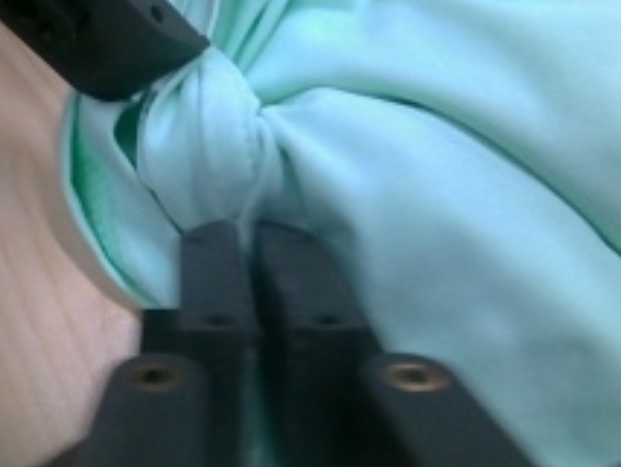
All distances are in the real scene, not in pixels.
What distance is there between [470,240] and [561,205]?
14mm

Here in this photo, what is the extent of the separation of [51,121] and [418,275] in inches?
3.65

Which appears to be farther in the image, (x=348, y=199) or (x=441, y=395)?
(x=348, y=199)

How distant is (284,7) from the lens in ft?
0.378

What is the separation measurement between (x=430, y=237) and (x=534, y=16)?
0.040m

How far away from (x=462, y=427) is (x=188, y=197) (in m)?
0.053

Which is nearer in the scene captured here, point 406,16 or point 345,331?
point 345,331

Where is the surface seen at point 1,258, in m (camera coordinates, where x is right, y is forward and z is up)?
(-0.061, 0.117, -0.005)

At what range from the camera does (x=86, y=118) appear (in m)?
0.109

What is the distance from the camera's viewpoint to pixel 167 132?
0.314ft

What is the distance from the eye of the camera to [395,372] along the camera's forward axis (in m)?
0.071

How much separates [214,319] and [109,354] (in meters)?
0.047

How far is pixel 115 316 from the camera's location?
109mm

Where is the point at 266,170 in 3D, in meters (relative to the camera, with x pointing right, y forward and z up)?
(-0.007, 0.095, 0.009)

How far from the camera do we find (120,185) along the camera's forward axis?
0.105 meters

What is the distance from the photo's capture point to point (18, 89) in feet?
0.457

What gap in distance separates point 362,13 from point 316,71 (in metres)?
0.015

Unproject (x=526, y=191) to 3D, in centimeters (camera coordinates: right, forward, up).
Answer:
(2.8, 9.2, 0.6)

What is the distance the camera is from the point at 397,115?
0.097 metres

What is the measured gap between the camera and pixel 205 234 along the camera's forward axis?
9.2 cm
